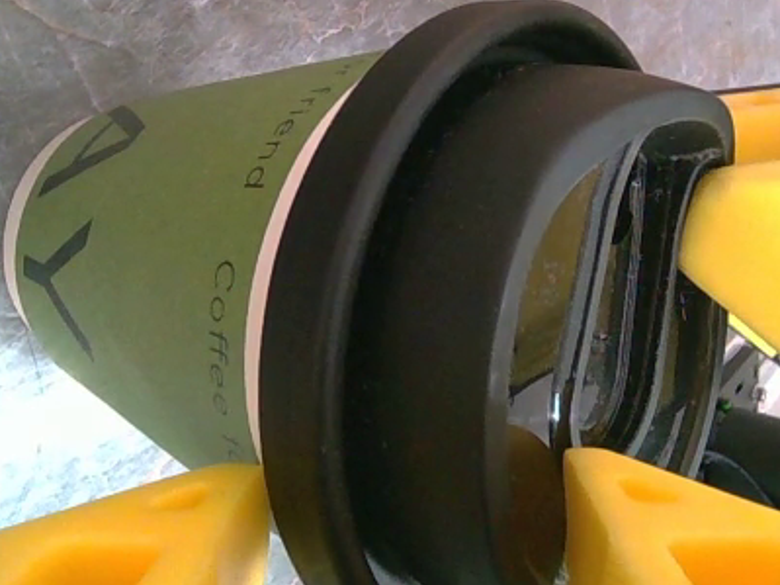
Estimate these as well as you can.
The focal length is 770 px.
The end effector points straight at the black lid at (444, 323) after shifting 0 cm right and 3 cm up.
